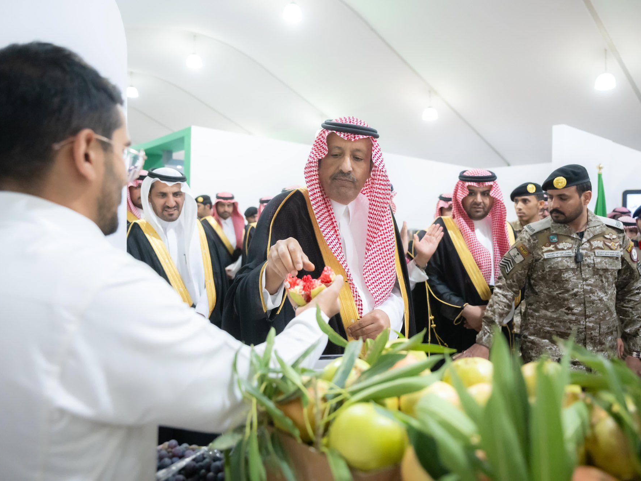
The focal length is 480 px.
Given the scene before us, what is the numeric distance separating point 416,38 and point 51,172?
9320 mm

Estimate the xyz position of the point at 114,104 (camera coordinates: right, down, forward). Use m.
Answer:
(-0.42, -0.27, 0.98)

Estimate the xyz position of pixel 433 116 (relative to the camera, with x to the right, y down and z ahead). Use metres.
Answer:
(2.50, -2.73, 10.60)

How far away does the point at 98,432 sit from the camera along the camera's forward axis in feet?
2.72

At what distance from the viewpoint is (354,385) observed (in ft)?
2.55

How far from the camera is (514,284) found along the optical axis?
3.09m

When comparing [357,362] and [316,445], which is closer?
[316,445]

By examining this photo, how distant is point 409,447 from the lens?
67 cm

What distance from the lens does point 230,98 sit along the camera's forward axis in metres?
13.4

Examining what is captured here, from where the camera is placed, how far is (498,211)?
403 cm

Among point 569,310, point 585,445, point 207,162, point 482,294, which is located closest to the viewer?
point 585,445

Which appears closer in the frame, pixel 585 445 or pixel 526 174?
pixel 585 445

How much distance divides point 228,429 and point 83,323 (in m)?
0.30

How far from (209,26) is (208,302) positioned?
27.7 ft

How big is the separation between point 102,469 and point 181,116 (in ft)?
49.5

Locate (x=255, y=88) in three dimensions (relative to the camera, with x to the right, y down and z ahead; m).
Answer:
(-1.68, -3.94, 12.52)

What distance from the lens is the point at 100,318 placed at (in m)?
0.77

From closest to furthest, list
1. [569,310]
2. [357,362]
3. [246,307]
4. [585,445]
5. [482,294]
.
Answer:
[585,445]
[357,362]
[246,307]
[569,310]
[482,294]

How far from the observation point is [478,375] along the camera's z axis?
0.84 metres

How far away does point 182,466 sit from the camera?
1.09m

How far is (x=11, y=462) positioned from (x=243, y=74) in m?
12.4

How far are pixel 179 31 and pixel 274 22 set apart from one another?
2558 millimetres

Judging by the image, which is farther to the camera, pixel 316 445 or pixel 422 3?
pixel 422 3
